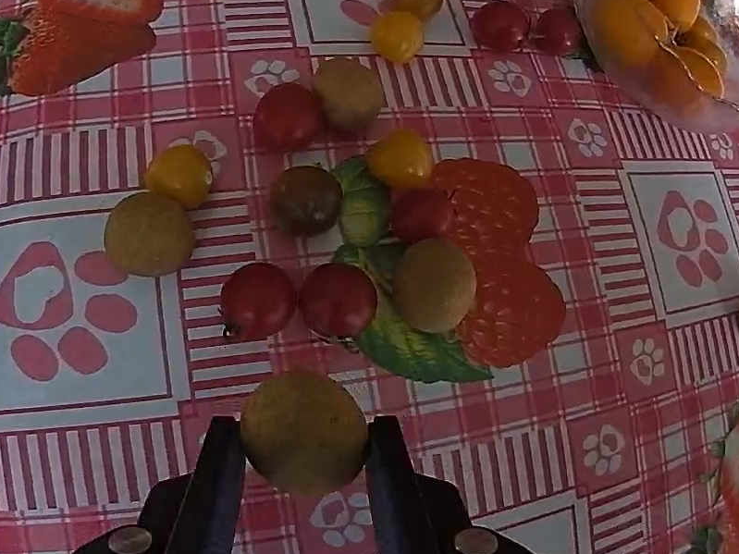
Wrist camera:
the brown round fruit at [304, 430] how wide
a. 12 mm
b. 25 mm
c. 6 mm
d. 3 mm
b
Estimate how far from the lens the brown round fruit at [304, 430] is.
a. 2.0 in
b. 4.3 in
b
